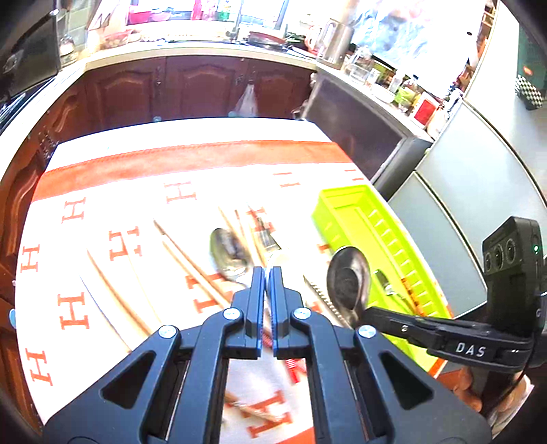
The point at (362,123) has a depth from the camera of 74.7 centimeters.
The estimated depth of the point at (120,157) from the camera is 28.7 centimeters.
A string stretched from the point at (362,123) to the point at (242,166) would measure 65.8 centimeters.
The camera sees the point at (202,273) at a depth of 21.6 centimeters.
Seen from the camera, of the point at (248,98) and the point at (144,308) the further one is the point at (248,98).
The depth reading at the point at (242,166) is 34.4 centimeters.
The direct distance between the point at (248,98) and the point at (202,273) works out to 89.5 centimeters.
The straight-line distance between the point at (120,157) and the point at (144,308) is 25.8 centimeters.
